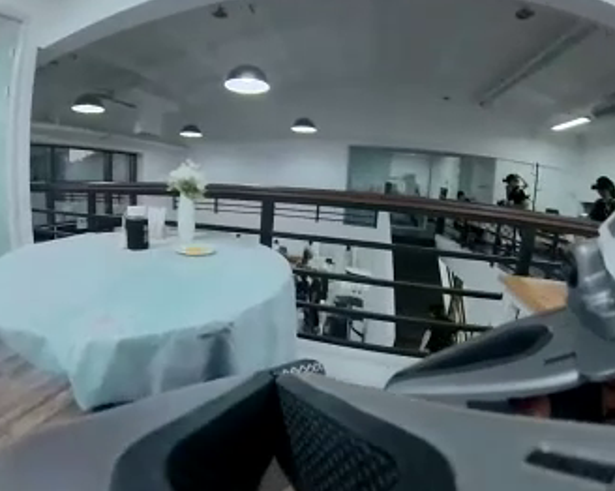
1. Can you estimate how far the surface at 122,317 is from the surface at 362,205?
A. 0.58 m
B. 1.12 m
B. 1.12 m
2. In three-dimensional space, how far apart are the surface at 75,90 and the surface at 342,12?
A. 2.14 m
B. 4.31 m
B. 4.31 m
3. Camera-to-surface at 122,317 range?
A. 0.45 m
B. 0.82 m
A. 0.45 m
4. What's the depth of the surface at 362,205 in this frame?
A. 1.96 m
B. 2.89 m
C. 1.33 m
C. 1.33 m
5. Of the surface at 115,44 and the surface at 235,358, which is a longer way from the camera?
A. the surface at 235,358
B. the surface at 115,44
B. the surface at 115,44
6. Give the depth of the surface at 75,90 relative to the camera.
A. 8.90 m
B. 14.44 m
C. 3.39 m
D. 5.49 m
C. 3.39 m
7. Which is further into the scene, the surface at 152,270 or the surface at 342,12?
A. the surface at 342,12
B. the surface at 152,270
A. the surface at 342,12
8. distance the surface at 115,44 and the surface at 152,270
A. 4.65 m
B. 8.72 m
A. 4.65 m
